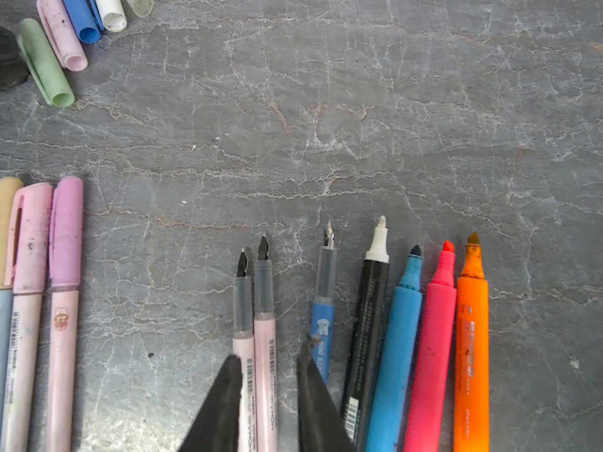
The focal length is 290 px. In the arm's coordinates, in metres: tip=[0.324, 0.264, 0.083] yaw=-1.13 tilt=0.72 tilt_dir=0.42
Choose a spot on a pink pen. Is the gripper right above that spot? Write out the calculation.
Pink pen: pixel (427, 420)
Going straight down, the gripper lands at: (262, 342)
Offset right in the picture ~ 0.085 m
Offset up in the picture ~ -0.033 m
Picture right, in the arm's axes = (cos(yaw), sin(yaw)) = (cos(-1.13), sin(-1.13)) = (0.427, -0.904)
Picture up, in the arm's axes = (-sin(yaw), cos(yaw)) = (0.904, 0.427)
Move = offset right * picture right + offset up * picture up = 0.085 * (0.427, -0.904) + (-0.033) * (0.904, 0.427) = (0.006, -0.091) m
Target = tip + move = (0.324, 0.264) + (0.006, -0.091) = (0.330, 0.173) m
Distance to move = sqrt(0.006**2 + (-0.091)**2) = 0.091 m
Lined up (within 0.02 m)? 0.091 >= 0.02, so no
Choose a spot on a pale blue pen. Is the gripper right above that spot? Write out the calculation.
Pale blue pen: pixel (405, 316)
Going straight down, the gripper lands at: (262, 342)
Offset right in the picture ~ 0.078 m
Offset up in the picture ~ 0.013 m
Picture right, in the arm's axes = (cos(yaw), sin(yaw)) = (cos(-1.13), sin(-1.13)) = (0.427, -0.904)
Picture up, in the arm's axes = (-sin(yaw), cos(yaw)) = (0.904, 0.427)
Move = offset right * picture right + offset up * picture up = 0.078 * (0.427, -0.904) + 0.013 * (0.904, 0.427) = (0.045, -0.065) m
Target = tip + move = (0.324, 0.264) + (0.045, -0.065) = (0.369, 0.199) m
Distance to move = sqrt(0.045**2 + (-0.065)**2) = 0.079 m
Lined up (within 0.02 m)? 0.079 >= 0.02, so no
